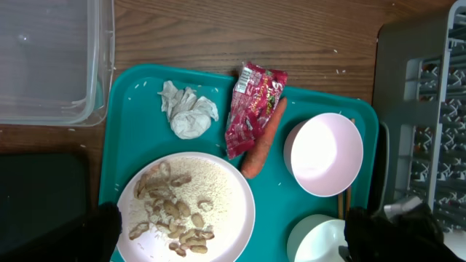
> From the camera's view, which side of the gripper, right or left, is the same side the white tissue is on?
left
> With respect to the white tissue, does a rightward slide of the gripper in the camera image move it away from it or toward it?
away from it
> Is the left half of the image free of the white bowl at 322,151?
yes
